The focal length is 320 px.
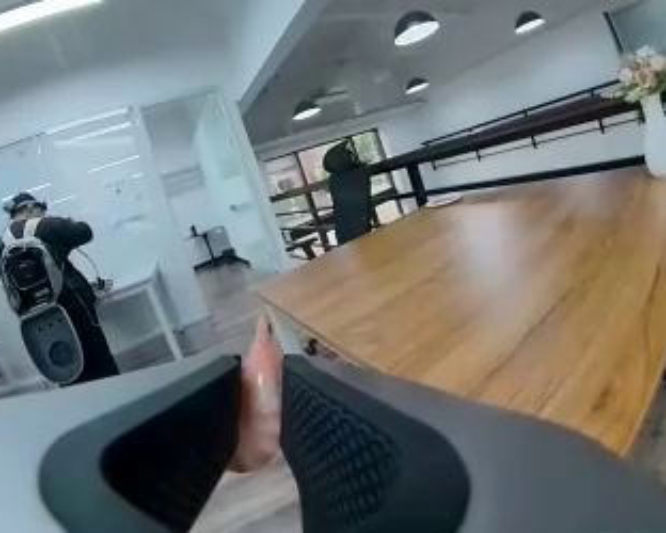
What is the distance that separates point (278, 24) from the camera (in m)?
1.942

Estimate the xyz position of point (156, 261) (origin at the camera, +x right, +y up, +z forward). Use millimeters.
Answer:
(-1736, 4, 2909)

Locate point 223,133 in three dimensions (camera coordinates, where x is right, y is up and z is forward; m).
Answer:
(-1.237, 1.522, 3.317)

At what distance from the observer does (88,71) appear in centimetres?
227.9

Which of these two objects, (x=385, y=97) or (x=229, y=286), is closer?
(x=229, y=286)

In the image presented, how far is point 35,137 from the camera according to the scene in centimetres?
213.2

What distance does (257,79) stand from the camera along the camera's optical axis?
2.724 metres

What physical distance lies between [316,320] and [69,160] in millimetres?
3201

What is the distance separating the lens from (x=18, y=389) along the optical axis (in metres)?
2.307

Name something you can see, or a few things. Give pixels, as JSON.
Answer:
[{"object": "thin pink shrimp", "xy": [255, 404]}]

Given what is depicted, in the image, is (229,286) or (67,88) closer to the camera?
(67,88)

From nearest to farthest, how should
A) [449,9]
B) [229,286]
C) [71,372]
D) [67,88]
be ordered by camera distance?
[71,372]
[67,88]
[229,286]
[449,9]

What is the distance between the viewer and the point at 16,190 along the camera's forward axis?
2118 millimetres

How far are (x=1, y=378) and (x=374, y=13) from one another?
7.273 meters

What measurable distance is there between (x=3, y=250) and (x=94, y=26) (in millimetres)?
2710

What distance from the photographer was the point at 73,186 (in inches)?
94.93

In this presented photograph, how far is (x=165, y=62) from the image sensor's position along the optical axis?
267.2cm

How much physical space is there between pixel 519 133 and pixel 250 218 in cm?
302.8
